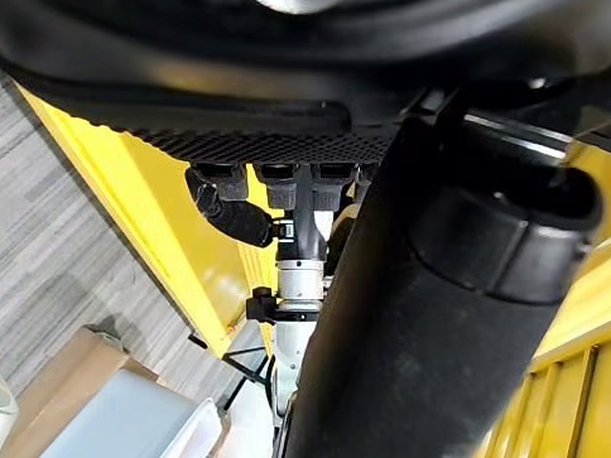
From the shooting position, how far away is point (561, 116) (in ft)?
0.17

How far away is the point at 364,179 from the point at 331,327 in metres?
0.09

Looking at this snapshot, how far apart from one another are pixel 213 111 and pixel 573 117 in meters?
0.05

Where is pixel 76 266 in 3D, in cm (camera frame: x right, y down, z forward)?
(-70.3, 11.8, 118.2)

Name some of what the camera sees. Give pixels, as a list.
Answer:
- pale grey box (114, 452)

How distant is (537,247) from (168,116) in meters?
0.06

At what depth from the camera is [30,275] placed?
104.2cm

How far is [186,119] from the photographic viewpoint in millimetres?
63

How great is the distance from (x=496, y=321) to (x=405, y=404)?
0.02 metres

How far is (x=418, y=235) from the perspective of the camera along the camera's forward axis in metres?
0.05

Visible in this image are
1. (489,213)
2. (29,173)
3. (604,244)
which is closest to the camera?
(489,213)

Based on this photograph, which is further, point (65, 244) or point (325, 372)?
point (65, 244)

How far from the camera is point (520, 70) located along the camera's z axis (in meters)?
0.05

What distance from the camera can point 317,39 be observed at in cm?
4.8

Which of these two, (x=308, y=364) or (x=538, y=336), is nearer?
(x=538, y=336)

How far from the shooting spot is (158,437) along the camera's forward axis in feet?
3.29

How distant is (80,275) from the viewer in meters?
1.21

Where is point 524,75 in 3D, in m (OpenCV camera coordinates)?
(0.029, -0.020, 0.050)
